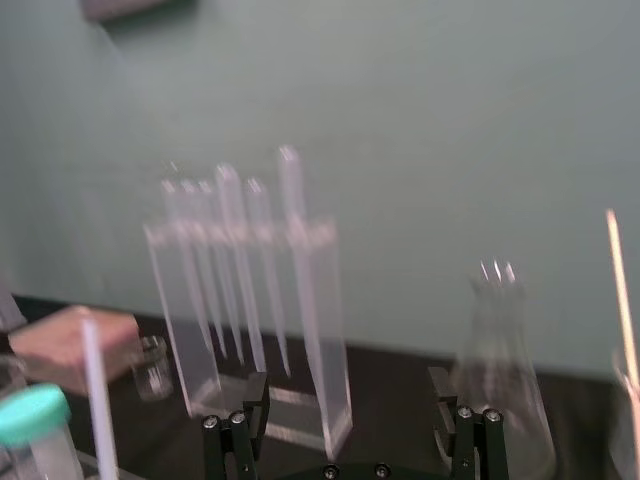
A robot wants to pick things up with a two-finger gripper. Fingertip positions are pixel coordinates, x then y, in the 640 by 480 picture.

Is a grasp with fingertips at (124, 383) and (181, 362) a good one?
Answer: Yes

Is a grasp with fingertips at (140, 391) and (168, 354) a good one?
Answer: Yes

